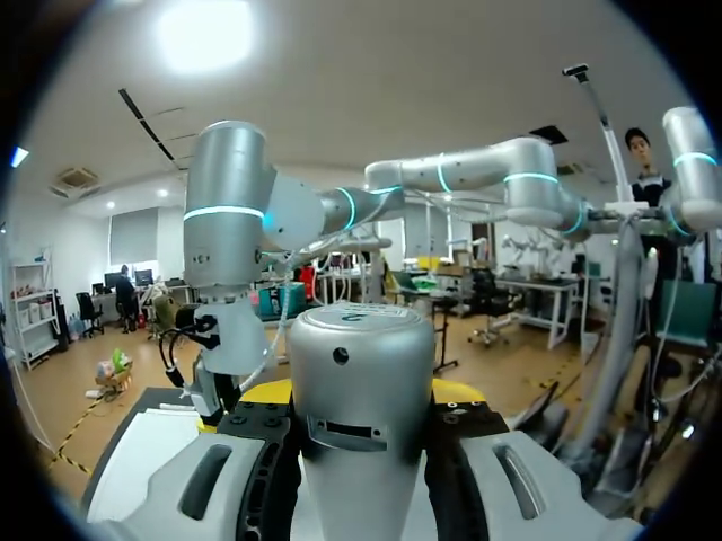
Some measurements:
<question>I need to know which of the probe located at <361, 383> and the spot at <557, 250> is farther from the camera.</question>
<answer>The spot at <557, 250></answer>
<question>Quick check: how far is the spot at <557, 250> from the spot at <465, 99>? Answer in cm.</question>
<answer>207.7 cm</answer>
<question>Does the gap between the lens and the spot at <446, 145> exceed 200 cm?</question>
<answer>Yes</answer>
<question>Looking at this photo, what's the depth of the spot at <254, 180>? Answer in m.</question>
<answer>0.222 m</answer>
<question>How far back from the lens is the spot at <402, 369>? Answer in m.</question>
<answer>0.067 m</answer>
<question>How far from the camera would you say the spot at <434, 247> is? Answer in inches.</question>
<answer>192.0 in</answer>
